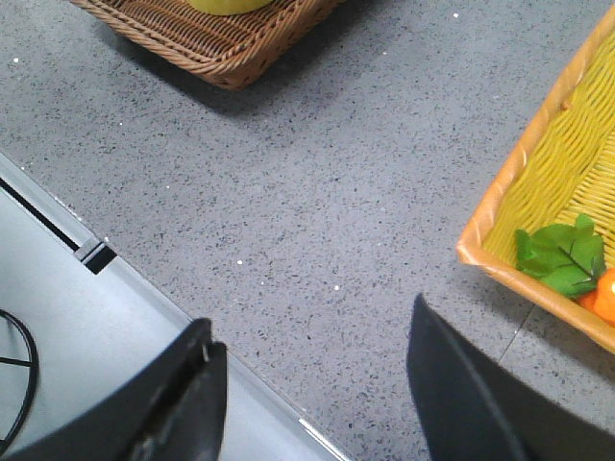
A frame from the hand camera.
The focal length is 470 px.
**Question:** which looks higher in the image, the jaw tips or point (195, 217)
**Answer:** Point (195, 217).

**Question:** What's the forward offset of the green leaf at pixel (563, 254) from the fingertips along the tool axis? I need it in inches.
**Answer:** 6.0

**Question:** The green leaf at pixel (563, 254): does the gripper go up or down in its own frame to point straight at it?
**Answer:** down

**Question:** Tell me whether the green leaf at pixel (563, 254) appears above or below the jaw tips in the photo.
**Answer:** Above.

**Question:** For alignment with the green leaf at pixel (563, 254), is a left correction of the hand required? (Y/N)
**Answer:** N.

